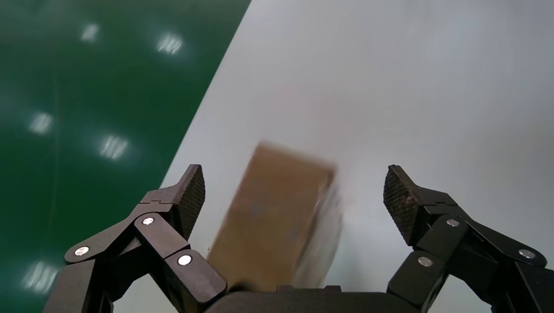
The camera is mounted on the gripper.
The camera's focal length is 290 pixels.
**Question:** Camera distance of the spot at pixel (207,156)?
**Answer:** 44.1 cm

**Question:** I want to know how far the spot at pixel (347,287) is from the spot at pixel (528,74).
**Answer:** 40.0 cm

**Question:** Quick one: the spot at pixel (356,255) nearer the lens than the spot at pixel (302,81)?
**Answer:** yes

